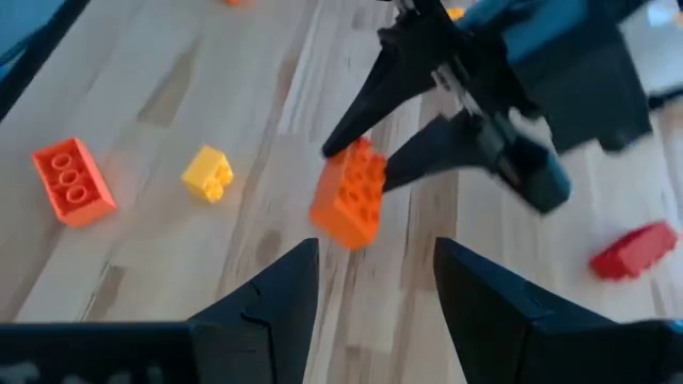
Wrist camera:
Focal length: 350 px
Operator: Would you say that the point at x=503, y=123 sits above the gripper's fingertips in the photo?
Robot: yes
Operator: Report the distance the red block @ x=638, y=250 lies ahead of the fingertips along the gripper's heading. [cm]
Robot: 15.1 cm
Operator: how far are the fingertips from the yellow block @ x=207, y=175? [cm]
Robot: 19.6 cm
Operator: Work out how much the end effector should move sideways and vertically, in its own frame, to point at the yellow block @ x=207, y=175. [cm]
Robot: 11.8 cm left and 2.4 cm down
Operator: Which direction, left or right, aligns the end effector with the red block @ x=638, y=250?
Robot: right
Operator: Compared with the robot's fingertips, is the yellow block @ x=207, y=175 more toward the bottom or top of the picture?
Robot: top
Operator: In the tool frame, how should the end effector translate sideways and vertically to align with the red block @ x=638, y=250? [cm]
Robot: 22.7 cm right and 8.7 cm down
